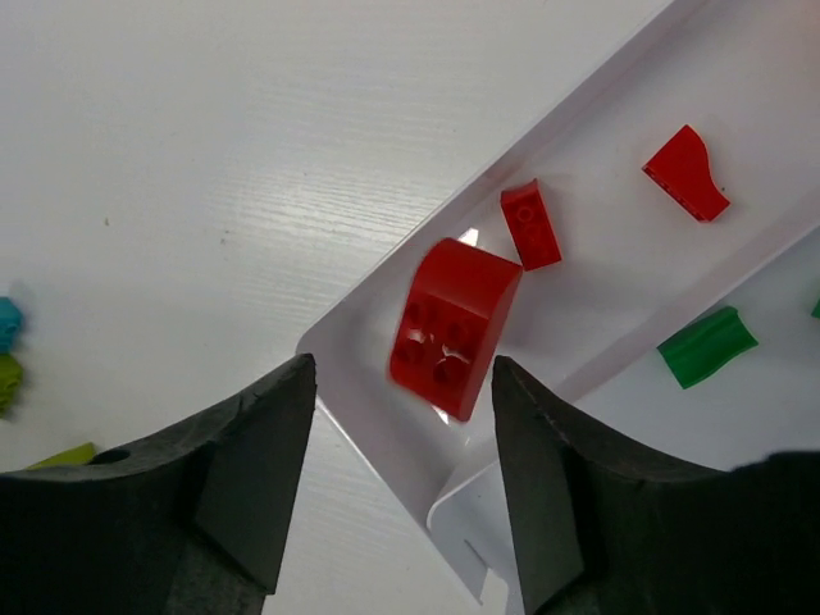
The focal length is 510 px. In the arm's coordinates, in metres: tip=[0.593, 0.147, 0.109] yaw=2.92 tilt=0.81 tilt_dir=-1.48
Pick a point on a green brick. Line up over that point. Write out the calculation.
Green brick: pixel (705, 346)
Spot straight below the gripper: (429, 350)
Offset right in the image ≈ 0.096 m
Offset up in the image ≈ -0.002 m
Image right, in the arm's axes = (cos(yaw), sin(yaw)) = (cos(2.92), sin(2.92)) = (-0.976, 0.220)
Image up, in the arm's axes = (-sin(yaw), cos(yaw)) = (-0.220, -0.976)
Move = offset right × image right + offset up × image up = 0.096 × (-0.976, 0.220) + (-0.002) × (-0.220, -0.976) = (-0.093, 0.023) m
New position = tip + move = (0.593, 0.147) + (-0.093, 0.023) = (0.500, 0.170) m
Length of the move = √((-0.093)² + 0.023²) = 0.096 m
Lined up to begin with (within 0.02 m)? 0.096 ≥ 0.02, so no
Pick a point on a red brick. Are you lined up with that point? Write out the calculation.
Red brick: pixel (455, 327)
Spot straight below the gripper: (429, 350)
Offset right in the image ≈ 0.009 m
Offset up in the image ≈ 0.008 m
Image right, in the arm's axes = (cos(yaw), sin(yaw)) = (cos(2.92), sin(2.92)) = (-0.976, 0.220)
Image up, in the arm's axes = (-sin(yaw), cos(yaw)) = (-0.220, -0.976)
Move = offset right × image right + offset up × image up = 0.009 × (-0.976, 0.220) + 0.008 × (-0.220, -0.976) = (-0.011, -0.006) m
New position = tip + move = (0.593, 0.147) + (-0.011, -0.006) = (0.582, 0.141) m
Length of the move = √((-0.011)² + (-0.006)²) = 0.013 m
Lined up (within 0.02 m)? 0.013 < 0.02, so yes
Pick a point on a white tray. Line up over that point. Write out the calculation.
White tray: pixel (372, 423)
Spot straight below the gripper: (429, 350)
Offset right in the image ≈ -0.039 m
Offset up in the image ≈ -0.044 m
Image right, in the arm's axes = (cos(yaw), sin(yaw)) = (cos(2.92), sin(2.92)) = (-0.976, 0.220)
Image up, in the arm's axes = (-sin(yaw), cos(yaw)) = (-0.220, -0.976)
Move = offset right × image right + offset up × image up = -0.039 × (-0.976, 0.220) + (-0.044) × (-0.220, -0.976) = (0.048, 0.034) m
New position = tip + move = (0.593, 0.147) + (0.048, 0.034) = (0.641, 0.181) m
Length of the move = √(0.048² + 0.034²) = 0.059 m
Lined up to begin with (within 0.02 m)? 0.059 ≥ 0.02, so no
